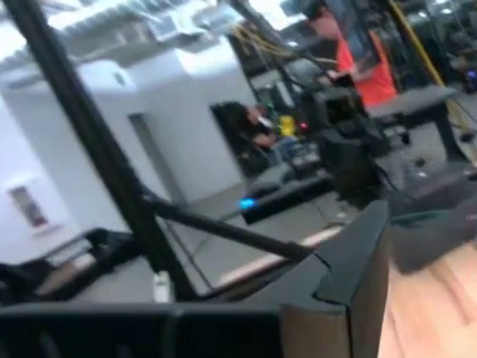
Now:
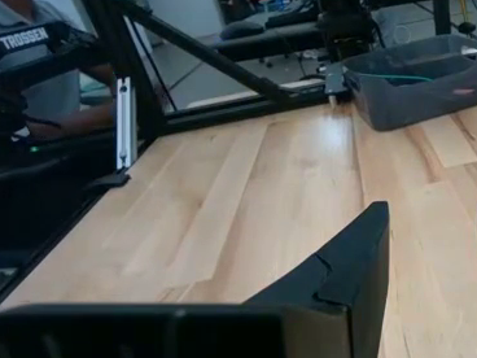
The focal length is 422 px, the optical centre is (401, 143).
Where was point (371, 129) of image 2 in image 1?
[398, 273]
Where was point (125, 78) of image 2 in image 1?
[161, 272]
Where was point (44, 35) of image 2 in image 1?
[86, 244]
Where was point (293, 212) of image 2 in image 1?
out of view
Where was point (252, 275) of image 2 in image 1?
out of view
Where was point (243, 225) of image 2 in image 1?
out of view
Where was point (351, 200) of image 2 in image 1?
out of view
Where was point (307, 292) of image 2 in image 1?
on the gripper
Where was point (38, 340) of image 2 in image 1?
on the gripper
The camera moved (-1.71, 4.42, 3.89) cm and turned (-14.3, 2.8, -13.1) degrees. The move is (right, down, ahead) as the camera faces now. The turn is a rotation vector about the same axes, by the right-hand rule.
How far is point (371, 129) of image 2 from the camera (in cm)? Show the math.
Match in image 1: (398, 273)
Lens distortion: small
Without the rotation = (398, 273) rotated by (14.3, -2.8, 13.1) degrees = (361, 159)
Parallax in y = 159 - 129 = 30 px
Pixels from centre = 159 - 143 = 16 px
Depth = (focal length * move down - pixels from centre * move ahead) / parallax = (422 * 4.42 - 16 * 3.89) / 30 = (1865.24 - 62.24) / 30 = 1803 / 30 = 60.1 cm
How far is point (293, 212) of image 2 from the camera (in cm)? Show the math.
Match in image 1: out of view, so can't triangulate
Estimated depth: about 43.8 cm
